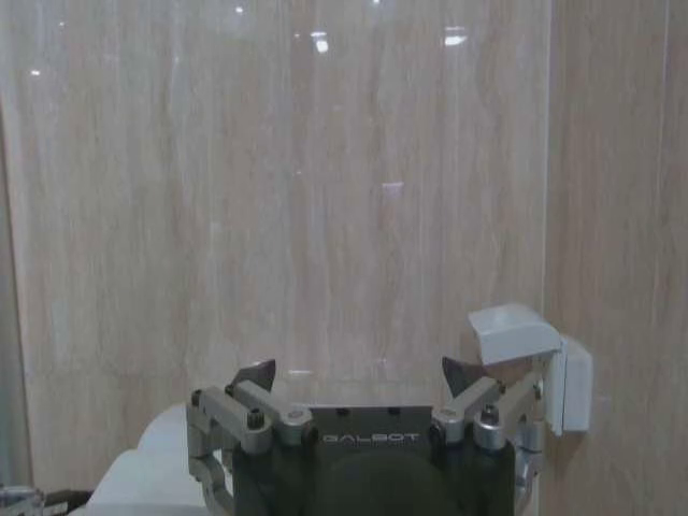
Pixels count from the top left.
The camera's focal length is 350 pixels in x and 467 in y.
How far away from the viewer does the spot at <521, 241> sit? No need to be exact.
0.63 meters
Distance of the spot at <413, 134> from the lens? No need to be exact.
0.64 meters
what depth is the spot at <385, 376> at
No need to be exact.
0.67 meters
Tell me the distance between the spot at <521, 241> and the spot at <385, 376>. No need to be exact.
0.31 meters
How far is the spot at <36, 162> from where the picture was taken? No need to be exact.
0.71 meters
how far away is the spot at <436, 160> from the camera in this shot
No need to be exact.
0.63 meters
